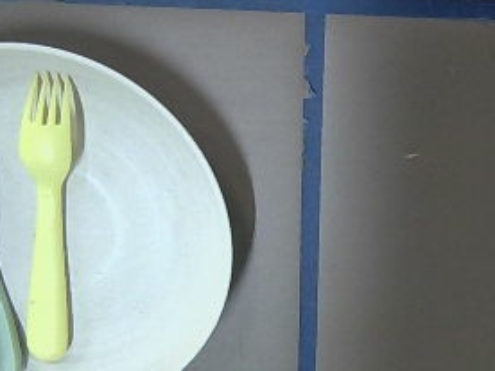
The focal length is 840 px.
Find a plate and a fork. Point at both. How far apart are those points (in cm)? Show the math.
Plate: pixel (146, 217), depth ≈ 44.0 cm
Fork: pixel (51, 106), depth ≈ 41.1 cm
Offset across the image ≈ 6.7 cm
Depth offset = 44.0 - 41.1 = 2.9 cm
Total distance = √(offset across the image² + depth offset²) = √(6.7² + 2.9²) = 7.3 cm
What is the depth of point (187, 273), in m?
0.444
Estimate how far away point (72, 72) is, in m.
0.414
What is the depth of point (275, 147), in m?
0.427
